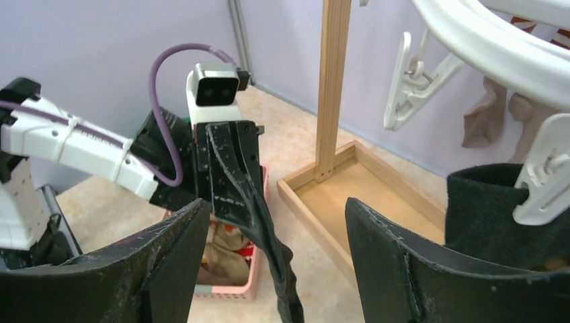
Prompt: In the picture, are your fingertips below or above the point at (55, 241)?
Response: above

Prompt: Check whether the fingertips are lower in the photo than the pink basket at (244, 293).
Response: no

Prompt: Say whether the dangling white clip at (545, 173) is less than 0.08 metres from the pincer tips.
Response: no

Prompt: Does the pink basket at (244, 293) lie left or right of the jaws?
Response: left

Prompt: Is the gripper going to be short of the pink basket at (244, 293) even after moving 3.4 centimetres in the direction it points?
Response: yes

